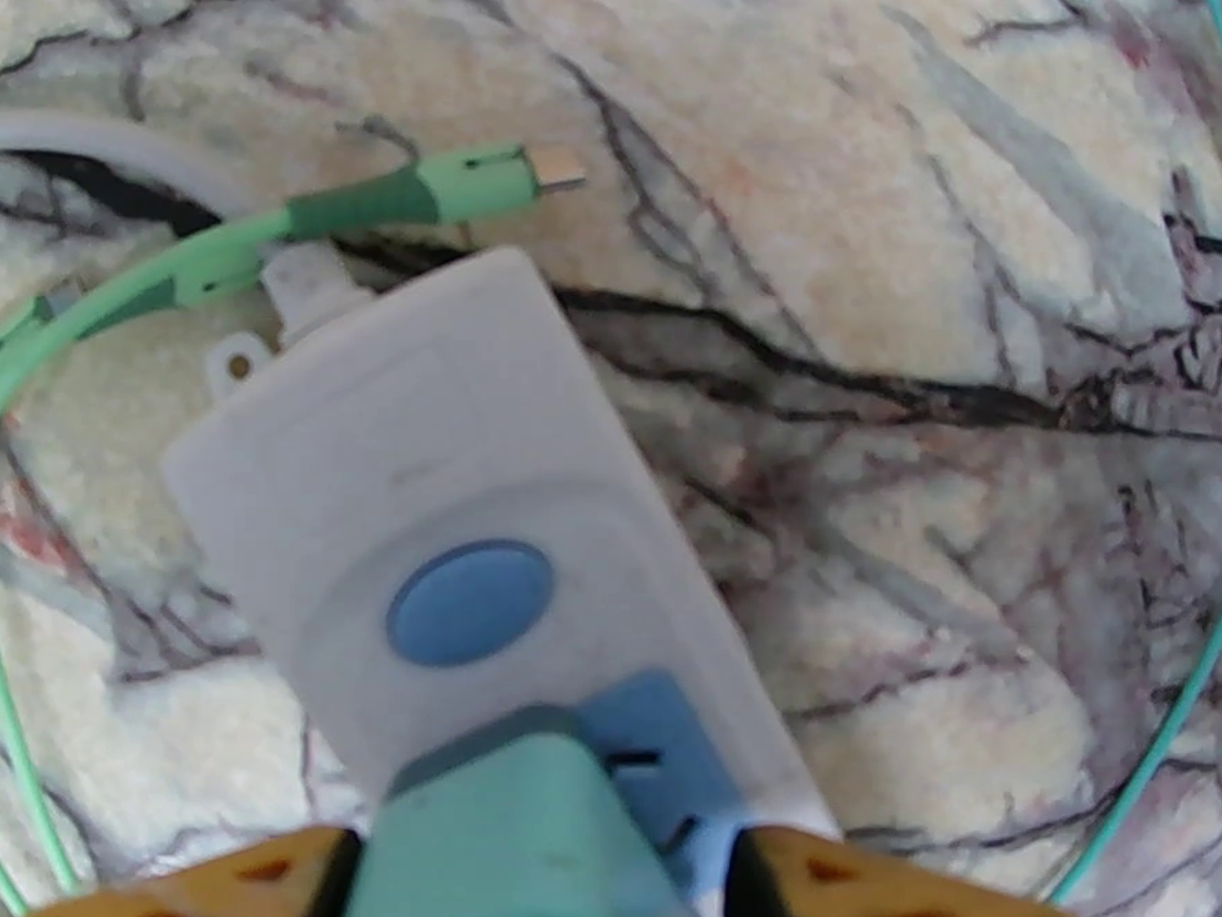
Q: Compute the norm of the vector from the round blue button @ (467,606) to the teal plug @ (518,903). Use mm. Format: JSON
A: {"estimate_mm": 40}
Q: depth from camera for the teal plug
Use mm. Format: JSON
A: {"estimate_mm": 66}
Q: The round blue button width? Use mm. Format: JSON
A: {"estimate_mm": 13}
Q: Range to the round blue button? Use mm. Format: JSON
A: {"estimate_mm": 101}
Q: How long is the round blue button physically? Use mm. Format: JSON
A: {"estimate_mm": 21}
